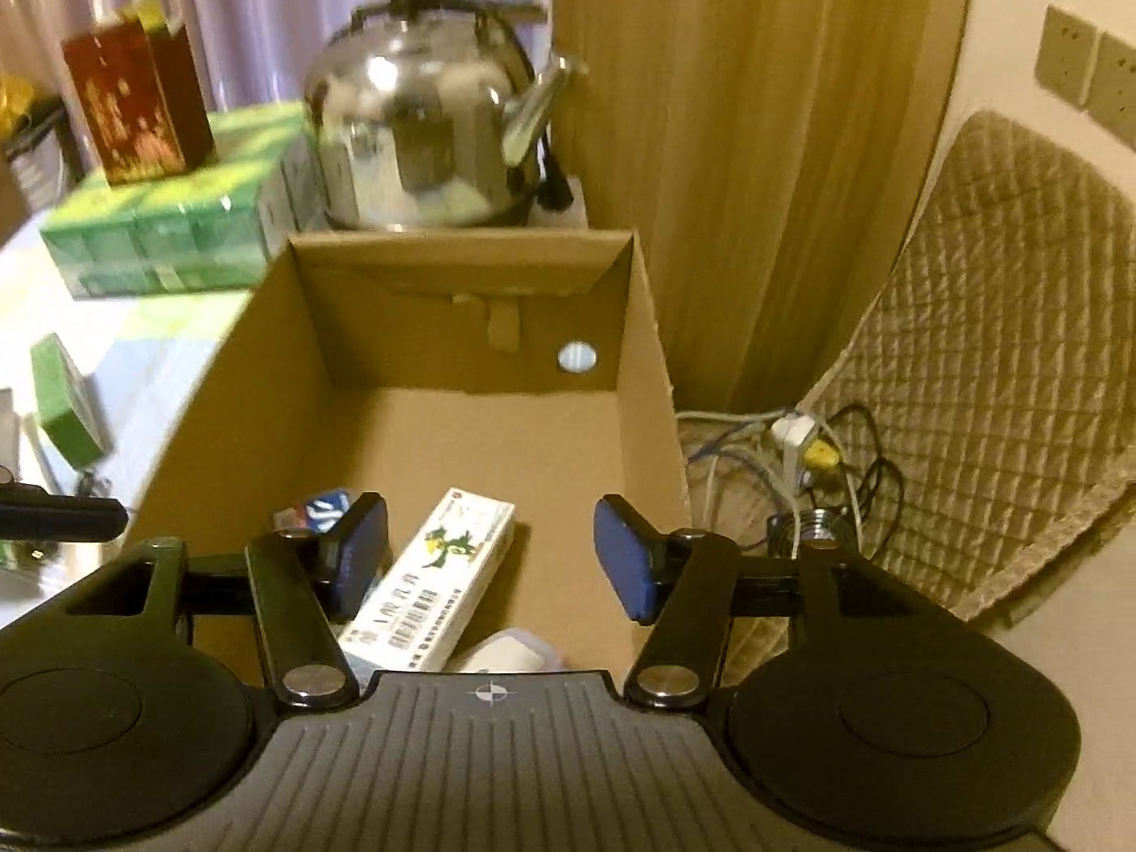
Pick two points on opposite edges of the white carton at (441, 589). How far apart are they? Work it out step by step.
Physical span ≈ 4.5 cm
Edges: (397, 558), (474, 612)
Span in pixels = √((474 - 397)² + (612 - 558)²) = 94 px
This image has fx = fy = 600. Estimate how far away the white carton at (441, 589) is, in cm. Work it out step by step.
Depth = focal length × physical span / span in pixels = 600 × 4.5 / 94 = 28.7 cm
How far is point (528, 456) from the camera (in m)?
0.38
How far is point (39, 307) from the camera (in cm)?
53.3
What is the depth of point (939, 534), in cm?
47.4
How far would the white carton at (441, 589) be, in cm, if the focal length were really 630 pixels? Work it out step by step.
Depth = focal length × physical span / span in pixels = 630 × 4.5 / 94 = 30.2 cm
